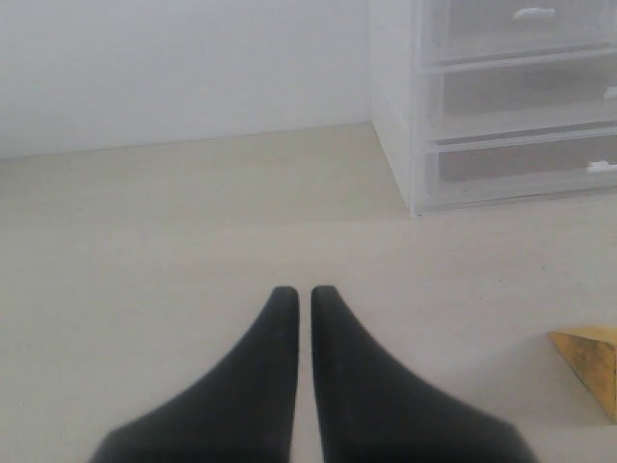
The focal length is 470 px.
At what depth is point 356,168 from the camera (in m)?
0.566

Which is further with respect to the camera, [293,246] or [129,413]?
[293,246]

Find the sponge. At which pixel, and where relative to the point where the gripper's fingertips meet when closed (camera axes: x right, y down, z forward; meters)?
(590, 356), offset (0.169, 0.056, 0.168)

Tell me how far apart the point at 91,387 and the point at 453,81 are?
0.362 meters

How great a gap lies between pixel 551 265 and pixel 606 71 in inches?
6.58

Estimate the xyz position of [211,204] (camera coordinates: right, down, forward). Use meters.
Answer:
(-0.105, -0.007, 0.525)

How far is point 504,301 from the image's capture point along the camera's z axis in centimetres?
36.5

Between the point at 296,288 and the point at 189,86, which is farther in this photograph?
the point at 189,86

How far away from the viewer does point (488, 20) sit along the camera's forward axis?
37.3 cm

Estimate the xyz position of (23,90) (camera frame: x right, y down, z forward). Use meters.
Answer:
(-0.366, -0.155, 0.620)

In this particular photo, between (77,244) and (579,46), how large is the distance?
0.486 meters

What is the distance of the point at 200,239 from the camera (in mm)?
468

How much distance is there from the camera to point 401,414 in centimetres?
6.1

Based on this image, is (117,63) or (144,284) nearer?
(144,284)

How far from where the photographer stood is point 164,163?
2.038 ft

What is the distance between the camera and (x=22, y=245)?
48.7 centimetres

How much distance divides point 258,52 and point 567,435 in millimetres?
515

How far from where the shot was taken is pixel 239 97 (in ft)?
2.101
